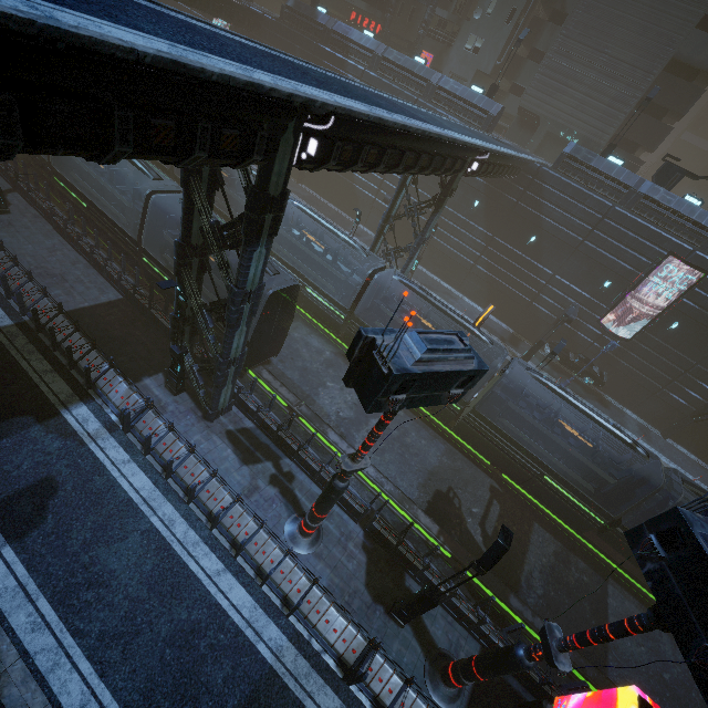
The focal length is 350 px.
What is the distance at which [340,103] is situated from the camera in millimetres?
7074

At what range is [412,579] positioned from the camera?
517 inches

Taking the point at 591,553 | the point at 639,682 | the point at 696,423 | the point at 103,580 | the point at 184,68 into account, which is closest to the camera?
the point at 184,68

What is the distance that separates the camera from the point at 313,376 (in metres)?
20.3

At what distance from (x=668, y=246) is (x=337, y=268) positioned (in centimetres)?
2365

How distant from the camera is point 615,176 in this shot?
1007 inches

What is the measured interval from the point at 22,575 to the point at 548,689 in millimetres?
16026

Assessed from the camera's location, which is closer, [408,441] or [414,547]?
[414,547]

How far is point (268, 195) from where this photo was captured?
891 cm

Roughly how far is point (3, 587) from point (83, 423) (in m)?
5.08

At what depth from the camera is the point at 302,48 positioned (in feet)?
112

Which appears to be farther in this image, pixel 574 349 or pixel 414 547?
pixel 574 349

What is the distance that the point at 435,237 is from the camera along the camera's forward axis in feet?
111

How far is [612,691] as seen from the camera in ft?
43.7

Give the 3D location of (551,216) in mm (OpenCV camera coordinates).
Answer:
(15662, -10924, 28078)

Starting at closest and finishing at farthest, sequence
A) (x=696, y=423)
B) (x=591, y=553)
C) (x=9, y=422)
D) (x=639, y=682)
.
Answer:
(x=9, y=422) < (x=639, y=682) < (x=591, y=553) < (x=696, y=423)

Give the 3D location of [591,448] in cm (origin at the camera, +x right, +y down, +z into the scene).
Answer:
(1189, 474, 1773)

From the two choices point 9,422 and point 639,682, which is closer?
point 9,422

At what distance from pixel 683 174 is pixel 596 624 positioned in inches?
1158

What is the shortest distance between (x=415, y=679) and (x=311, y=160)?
14.5 meters

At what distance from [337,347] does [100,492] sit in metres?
14.5

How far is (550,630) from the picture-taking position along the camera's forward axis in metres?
8.44

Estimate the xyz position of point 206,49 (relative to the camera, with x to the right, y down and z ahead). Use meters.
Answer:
(-2.40, -4.95, 5.75)
